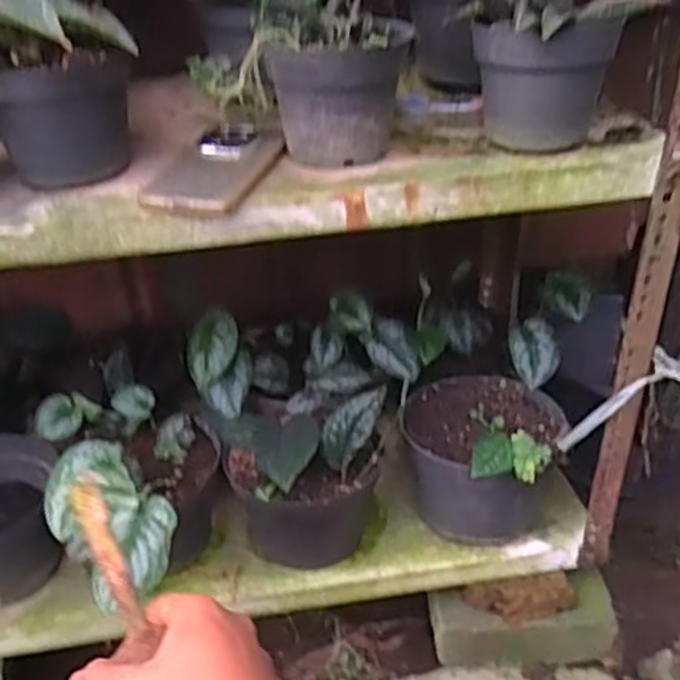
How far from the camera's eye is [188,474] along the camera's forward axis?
32.84 inches

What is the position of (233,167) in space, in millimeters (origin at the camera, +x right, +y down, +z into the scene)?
(-92, -148, 668)

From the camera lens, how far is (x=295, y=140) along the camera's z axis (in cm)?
65.5

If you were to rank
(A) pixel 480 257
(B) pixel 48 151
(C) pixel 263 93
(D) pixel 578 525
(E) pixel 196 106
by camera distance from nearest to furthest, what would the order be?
(B) pixel 48 151 → (C) pixel 263 93 → (E) pixel 196 106 → (D) pixel 578 525 → (A) pixel 480 257

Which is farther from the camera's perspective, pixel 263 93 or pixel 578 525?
pixel 578 525

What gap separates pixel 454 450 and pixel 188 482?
29.7 centimetres

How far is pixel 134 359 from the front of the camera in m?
0.994

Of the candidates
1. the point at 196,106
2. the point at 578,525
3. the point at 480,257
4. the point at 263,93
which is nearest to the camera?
the point at 263,93

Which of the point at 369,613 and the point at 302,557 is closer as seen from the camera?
the point at 302,557

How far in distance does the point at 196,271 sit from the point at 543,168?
0.610m

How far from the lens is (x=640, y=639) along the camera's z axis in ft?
3.808

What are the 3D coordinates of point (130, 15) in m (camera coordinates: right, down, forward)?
(-0.222, -0.343, 0.822)

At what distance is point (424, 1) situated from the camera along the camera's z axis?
0.763 m

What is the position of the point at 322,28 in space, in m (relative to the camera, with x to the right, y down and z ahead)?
(-0.015, -0.249, 0.630)

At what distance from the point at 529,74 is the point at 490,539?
1.630 feet

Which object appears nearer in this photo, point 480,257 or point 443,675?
point 443,675

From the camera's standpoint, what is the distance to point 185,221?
59.6cm

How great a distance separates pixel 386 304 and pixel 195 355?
371 millimetres

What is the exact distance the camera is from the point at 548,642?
0.902 meters

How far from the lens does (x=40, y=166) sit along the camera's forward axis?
24.28 inches

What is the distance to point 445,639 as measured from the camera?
0.906m

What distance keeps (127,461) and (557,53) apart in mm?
553

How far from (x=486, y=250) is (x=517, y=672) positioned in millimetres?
533
